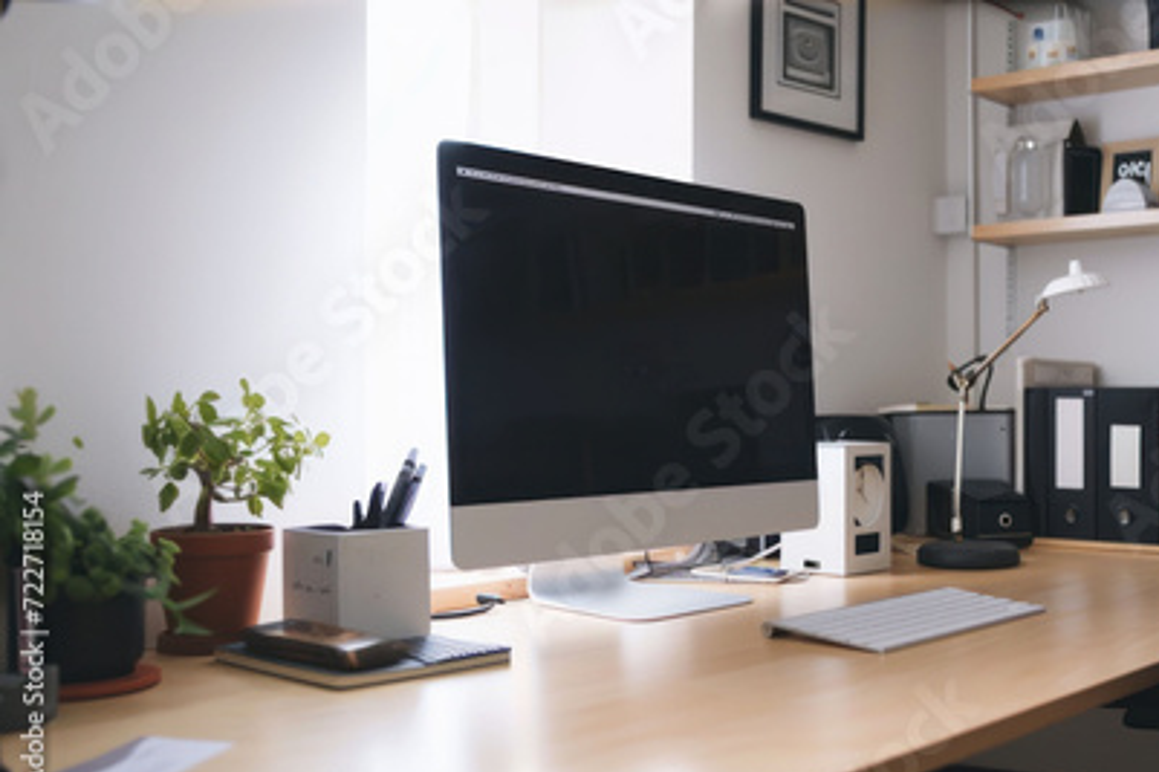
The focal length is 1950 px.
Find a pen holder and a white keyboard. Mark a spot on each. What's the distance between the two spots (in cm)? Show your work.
Pen holder: pixel (359, 579), depth: about 181.7 cm
White keyboard: pixel (903, 620), depth: about 193.7 cm
Gap across the image: about 52.1 cm
Depth gap = 193.7 - 181.7 = 12.0 cm
Distance = sqrt(gap across the image^2 + depth gap^2) = sqrt(52.1^2 + 12.0^2) = 53.5 cm
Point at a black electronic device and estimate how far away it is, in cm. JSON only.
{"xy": [322, 646], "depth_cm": 170.8}
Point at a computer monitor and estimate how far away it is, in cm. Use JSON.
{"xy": [617, 374], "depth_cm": 198.3}
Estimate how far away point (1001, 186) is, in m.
2.962
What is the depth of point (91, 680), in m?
1.652
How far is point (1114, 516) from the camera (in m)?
2.632
